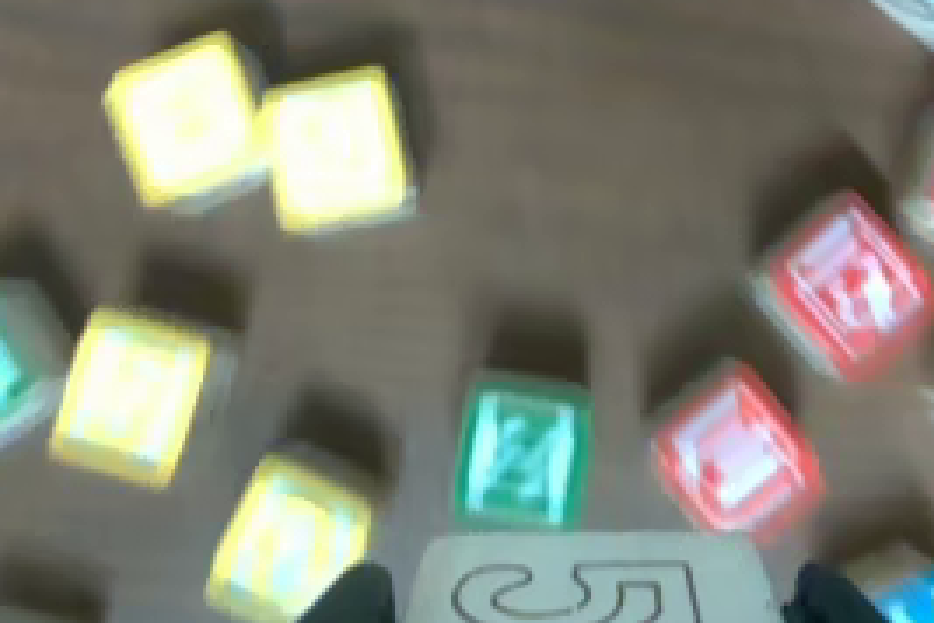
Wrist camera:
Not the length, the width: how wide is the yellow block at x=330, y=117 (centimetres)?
3.2 cm
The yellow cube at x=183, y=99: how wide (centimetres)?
3.3 cm
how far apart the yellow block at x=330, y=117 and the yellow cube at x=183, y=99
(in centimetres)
3.5 cm
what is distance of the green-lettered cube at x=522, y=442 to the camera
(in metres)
0.266 m
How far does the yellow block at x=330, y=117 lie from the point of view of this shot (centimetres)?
26.9 cm
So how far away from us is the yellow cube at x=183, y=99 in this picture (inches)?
10.6 in
